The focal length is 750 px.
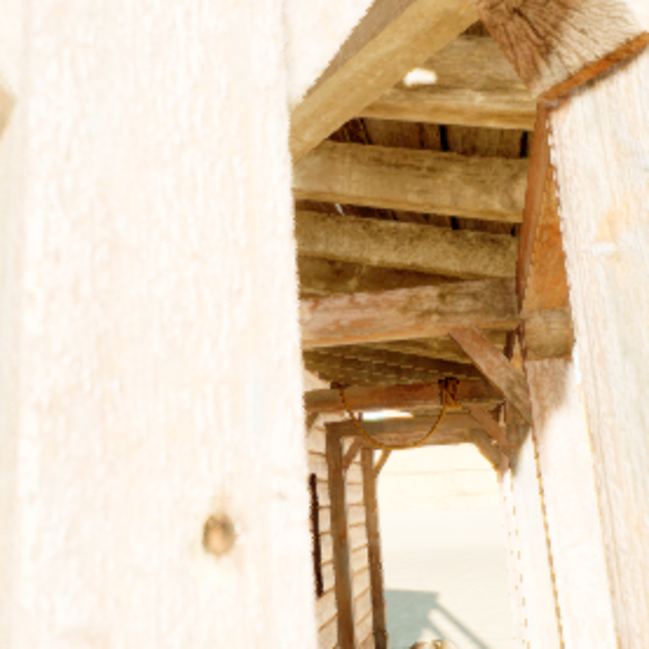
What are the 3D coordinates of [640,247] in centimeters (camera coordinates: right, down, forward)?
(36, -9, 86)

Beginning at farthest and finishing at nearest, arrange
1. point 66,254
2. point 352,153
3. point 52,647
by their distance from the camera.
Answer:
1. point 352,153
2. point 66,254
3. point 52,647

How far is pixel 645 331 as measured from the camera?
849 mm

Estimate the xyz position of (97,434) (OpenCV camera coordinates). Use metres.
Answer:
(-0.12, 0.06, 0.41)

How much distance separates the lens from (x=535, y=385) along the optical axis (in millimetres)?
2879

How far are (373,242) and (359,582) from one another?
702cm

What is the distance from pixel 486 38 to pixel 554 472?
5.44ft

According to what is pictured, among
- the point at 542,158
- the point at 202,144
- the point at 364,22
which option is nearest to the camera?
the point at 202,144

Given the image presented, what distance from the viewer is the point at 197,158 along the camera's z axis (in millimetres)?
481

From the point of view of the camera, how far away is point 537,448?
2830 mm

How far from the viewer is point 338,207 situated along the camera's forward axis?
3206 mm

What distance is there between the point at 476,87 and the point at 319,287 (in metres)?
2.22

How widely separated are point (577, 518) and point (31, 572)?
2.67 metres

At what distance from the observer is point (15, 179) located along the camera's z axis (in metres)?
0.45

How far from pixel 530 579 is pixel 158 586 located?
5.22 metres

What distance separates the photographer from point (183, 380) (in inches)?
17.4

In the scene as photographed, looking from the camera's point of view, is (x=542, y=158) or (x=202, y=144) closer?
(x=202, y=144)

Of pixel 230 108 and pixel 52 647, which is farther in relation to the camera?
pixel 230 108

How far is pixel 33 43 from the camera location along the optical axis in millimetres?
436

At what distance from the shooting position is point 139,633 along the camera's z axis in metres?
0.39

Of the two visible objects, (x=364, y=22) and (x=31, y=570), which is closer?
(x=31, y=570)

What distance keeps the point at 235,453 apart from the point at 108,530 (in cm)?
9

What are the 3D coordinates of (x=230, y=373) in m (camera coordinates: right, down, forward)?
(-0.06, 0.03, 0.46)
